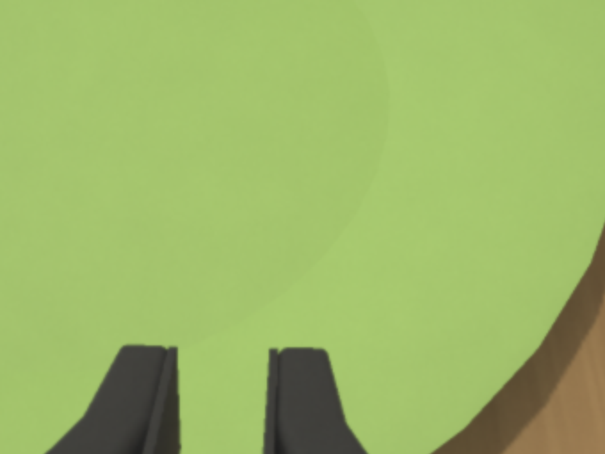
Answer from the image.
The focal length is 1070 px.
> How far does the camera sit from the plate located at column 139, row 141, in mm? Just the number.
258
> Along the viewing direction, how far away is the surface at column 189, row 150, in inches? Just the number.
10.0
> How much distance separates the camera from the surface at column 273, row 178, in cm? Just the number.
24.8
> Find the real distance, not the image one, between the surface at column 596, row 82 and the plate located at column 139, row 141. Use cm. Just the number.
10.7
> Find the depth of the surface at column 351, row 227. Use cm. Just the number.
23.8
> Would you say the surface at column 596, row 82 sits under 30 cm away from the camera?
yes
